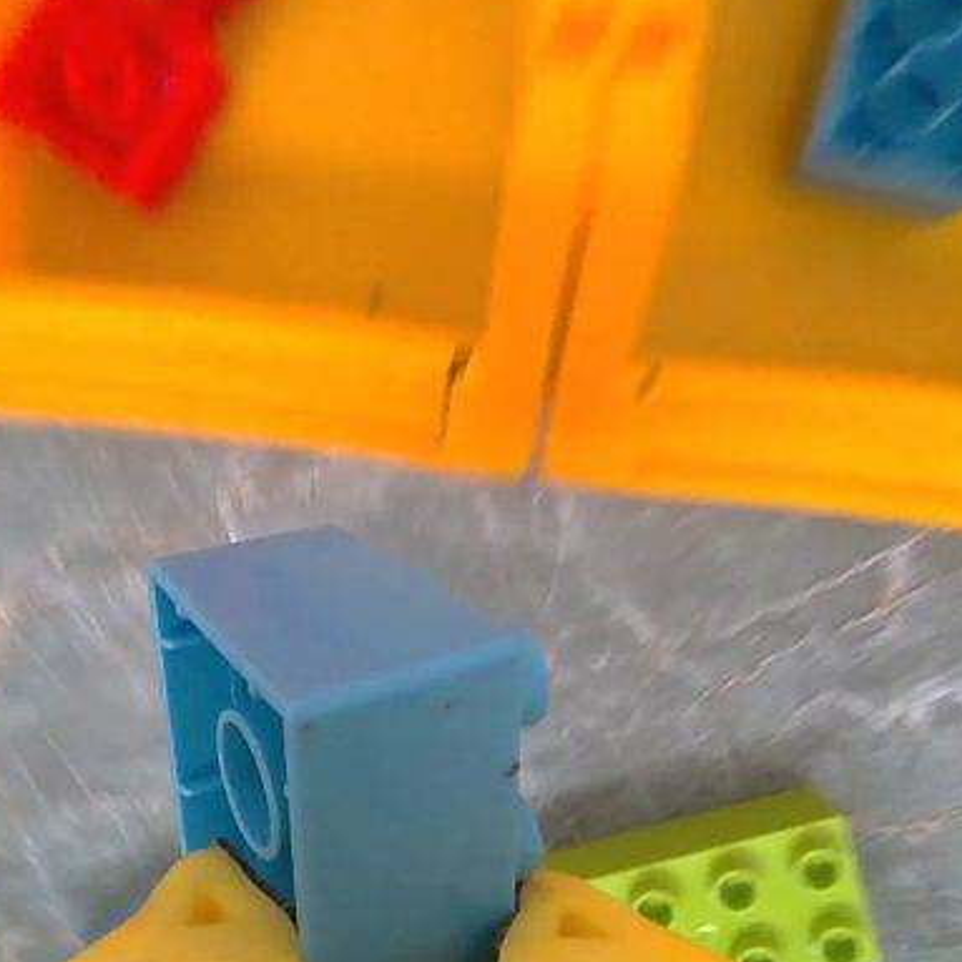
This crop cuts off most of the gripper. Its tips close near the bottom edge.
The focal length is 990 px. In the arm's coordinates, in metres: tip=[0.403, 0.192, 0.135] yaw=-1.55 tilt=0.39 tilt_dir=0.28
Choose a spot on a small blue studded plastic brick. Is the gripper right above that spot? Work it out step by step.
Small blue studded plastic brick: pixel (347, 719)
Going straight down, the gripper lands at: (479, 683)
Offset right in the image ≈ -0.002 m
Offset up in the image ≈ 0.026 m, ignoring height (the point only appears below the landing spot because of the viewpoint)
Image right, in the arm's axes = (cos(yaw), sin(yaw)) = (cos(-1.55), sin(-1.55)) = (0.021, -1.000)
Image up, in the arm's axes = (-sin(yaw), cos(yaw)) = (1.000, 0.021)
Move = offset right × image right + offset up × image up = -0.002 × (0.021, -1.000) + 0.026 × (1.000, 0.021) = (0.026, 0.003) m
Target = tip + move = (0.403, 0.192) + (0.026, 0.003) = (0.429, 0.195) m
Length of the move = √(0.026² + 0.003²) = 0.026 m
Lined up (within 0.02 m)? 0.026 ≥ 0.02, so no
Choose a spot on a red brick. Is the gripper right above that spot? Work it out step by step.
Red brick: pixel (109, 81)
Going straight down, the gripper lands at: (479, 683)
Offset right in the image ≈ -0.067 m
Offset up in the image ≈ 0.116 m
Image right, in the arm's axes = (cos(yaw), sin(yaw)) = (cos(-1.55), sin(-1.55)) = (0.021, -1.000)
Image up, in the arm's axes = (-sin(yaw), cos(yaw)) = (1.000, 0.021)
Move = offset right × image right + offset up × image up = -0.067 × (0.021, -1.000) + 0.116 × (1.000, 0.021) = (0.115, 0.069) m
Target = tip + move = (0.403, 0.192) + (0.115, 0.069) = (0.518, 0.261) m
Length of the move = √(0.115² + 0.069²) = 0.134 m
Lined up (within 0.02 m)? 0.134 ≥ 0.02, so no
